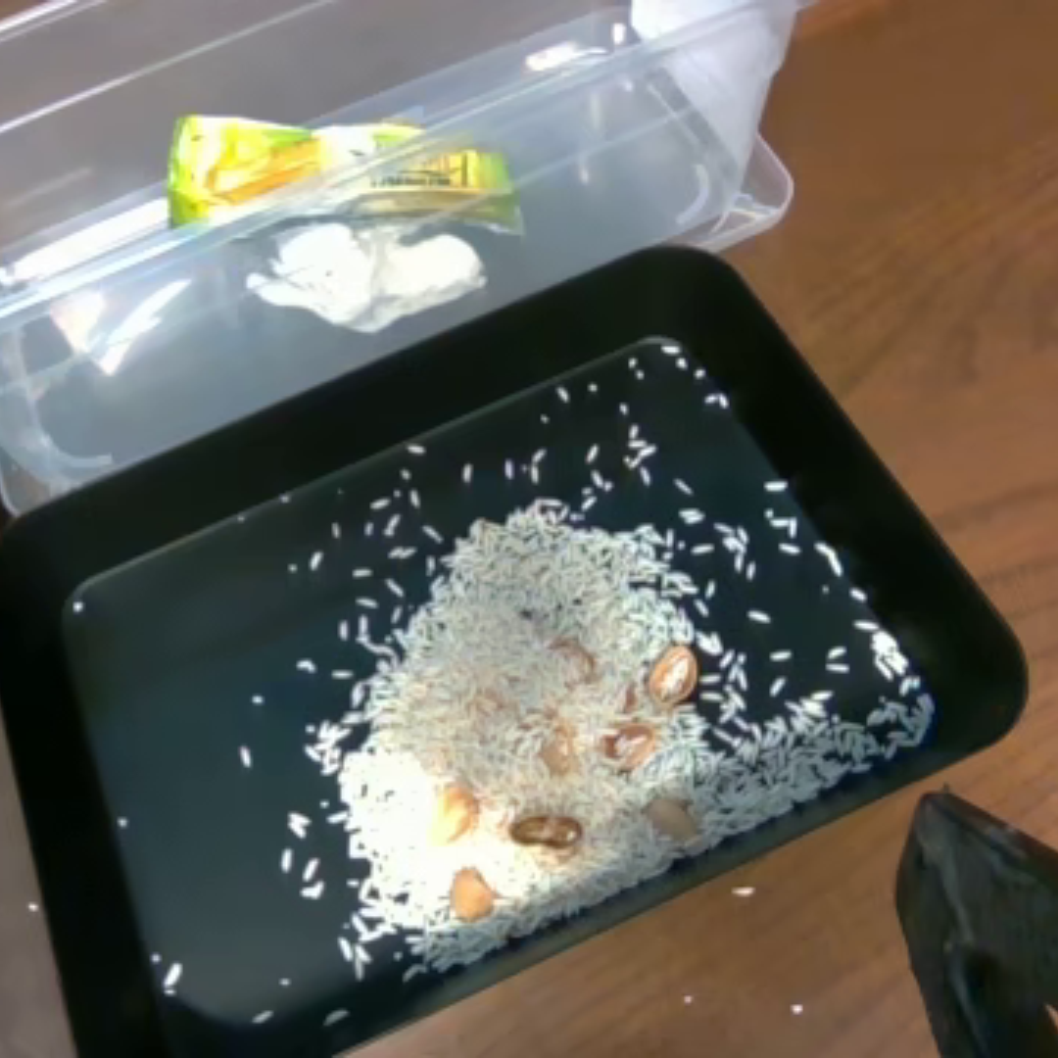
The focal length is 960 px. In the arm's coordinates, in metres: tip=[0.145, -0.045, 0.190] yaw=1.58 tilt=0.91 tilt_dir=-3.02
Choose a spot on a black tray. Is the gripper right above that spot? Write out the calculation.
Black tray: pixel (154, 598)
Spot straight below the gripper: (512, 962)
Error right in the image: about -0.120 m
Error up in the image: about 0.115 m
Image right, in the arm's axes = (cos(yaw), sin(yaw)) = (cos(1.58), sin(1.58)) = (-0.009, 1.000)
Image up, in the arm's axes = (-sin(yaw), cos(yaw)) = (-1.000, -0.009)
Move = error right * image right + error up * image up = -0.120 * (-0.009, 1.000) + 0.115 * (-1.000, -0.009) = (-0.114, -0.121) m
Goal = tip + move = (0.145, -0.045) + (-0.114, -0.121) = (0.031, -0.166) m
Distance to move = sqrt((-0.114)^2 + (-0.121)^2) = 0.166 m
Lined up (within 0.02 m)? 0.166 >= 0.02, so no
